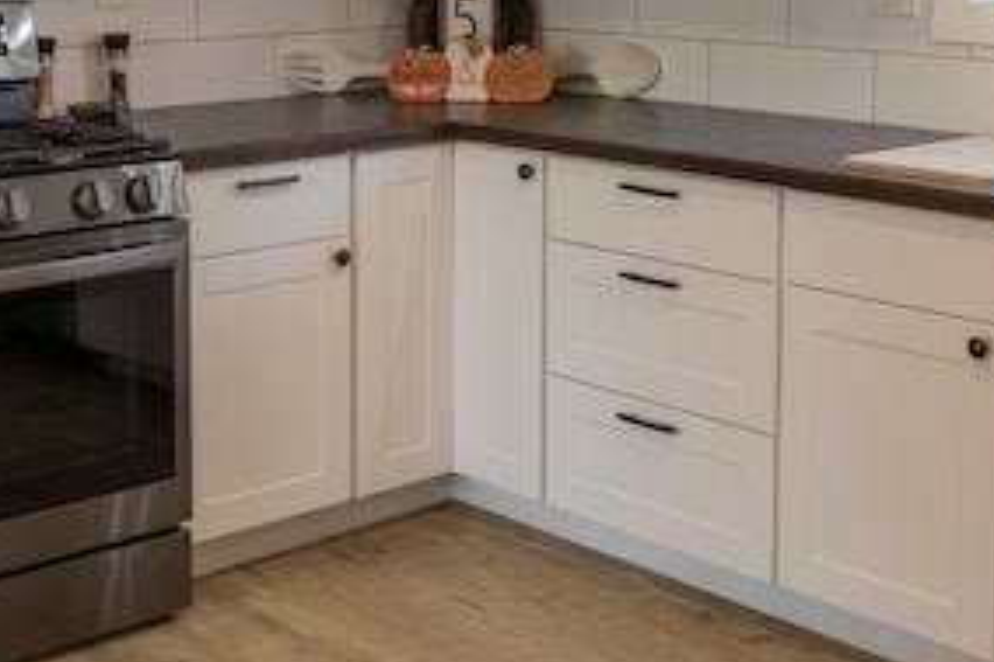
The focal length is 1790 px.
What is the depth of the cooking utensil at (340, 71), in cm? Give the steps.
Opposite edges: (286, 74), (384, 67)
True size ≈ 22.5 cm
Size in pixels = sqrt((384 - 286)^2 + (74 - 67)^2) = 98 px
Distance = focal length * true size / size in pixels = 1790 * 22.5 / 98 = 411.0 cm
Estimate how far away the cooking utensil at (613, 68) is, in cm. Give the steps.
Opposite edges: (552, 59), (663, 73)
True size ≈ 25.4 cm
Size in pixels = sqrt((663 - 552)^2 + (73 - 59)^2) = 112 px
Distance = focal length * true size / size in pixels = 1790 * 25.4 / 112 = 405.9 cm
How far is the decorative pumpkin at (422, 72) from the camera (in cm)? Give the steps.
Opposite edges: (385, 76), (451, 76)
True size ≈ 14.6 cm
Size in pixels = 451 - 385 = 66 px
Distance = focal length * true size / size in pixels = 1790 * 14.6 / 66 = 396.0 cm
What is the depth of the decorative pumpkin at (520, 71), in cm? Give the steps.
Opposite edges: (485, 76), (556, 76)
True size ≈ 15.8 cm
Size in pixels = 556 - 485 = 71 px
Distance = focal length * true size / size in pixels = 1790 * 15.8 / 71 = 398.3 cm
